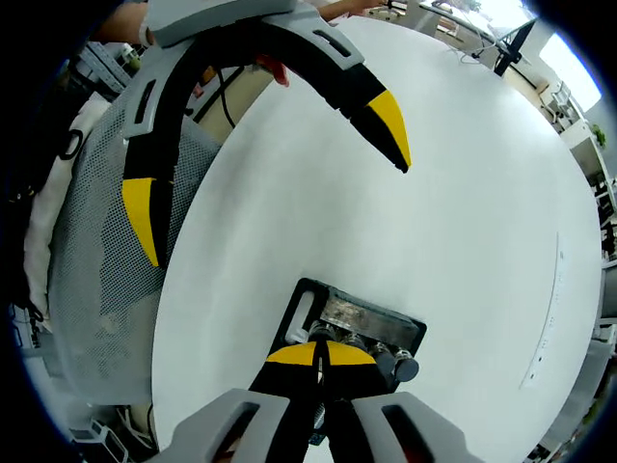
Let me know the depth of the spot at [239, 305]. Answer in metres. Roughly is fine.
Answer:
Roughly 0.19m.
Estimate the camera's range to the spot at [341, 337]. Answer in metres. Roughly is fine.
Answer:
Roughly 0.14m.
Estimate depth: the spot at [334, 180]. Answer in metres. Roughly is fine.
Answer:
Roughly 0.20m.
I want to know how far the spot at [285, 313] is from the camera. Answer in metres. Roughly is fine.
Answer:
Roughly 0.18m.
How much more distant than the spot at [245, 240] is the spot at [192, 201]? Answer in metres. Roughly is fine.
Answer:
Roughly 0.03m.
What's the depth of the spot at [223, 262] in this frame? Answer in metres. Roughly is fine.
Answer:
Roughly 0.20m.
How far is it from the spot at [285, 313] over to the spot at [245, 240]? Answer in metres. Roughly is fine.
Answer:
Roughly 0.08m.
